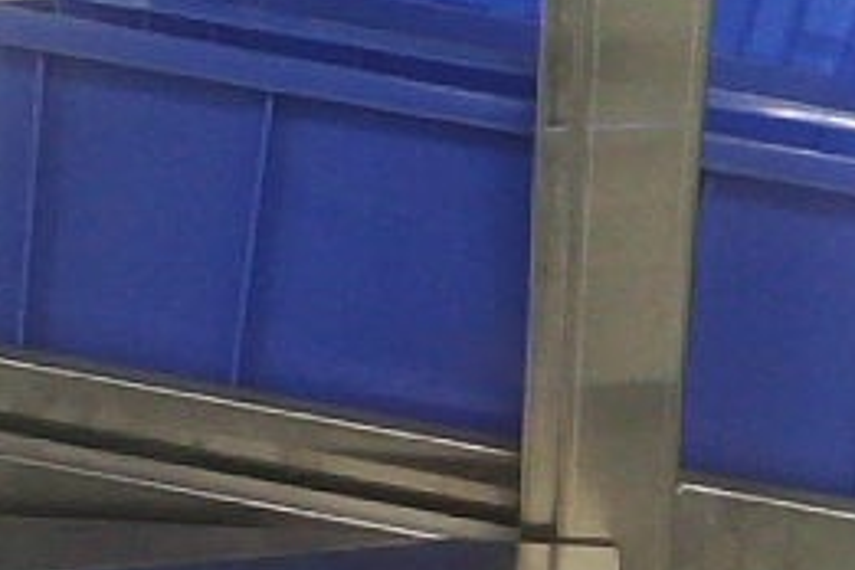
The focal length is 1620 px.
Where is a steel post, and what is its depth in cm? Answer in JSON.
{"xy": [630, 132], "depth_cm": 64.2}
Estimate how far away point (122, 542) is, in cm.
67.5
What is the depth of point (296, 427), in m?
0.731
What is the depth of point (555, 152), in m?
0.652
